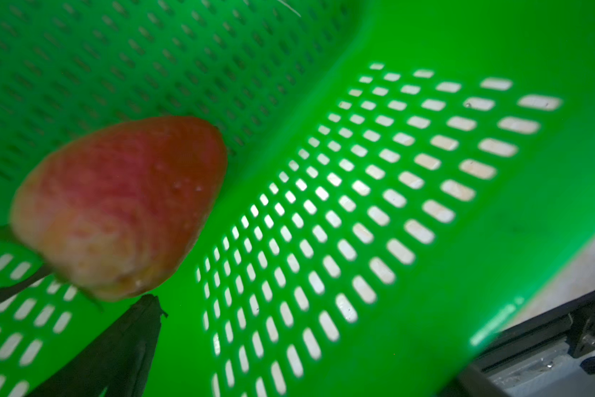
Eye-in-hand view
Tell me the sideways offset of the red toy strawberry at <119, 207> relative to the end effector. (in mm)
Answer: left by 46 mm
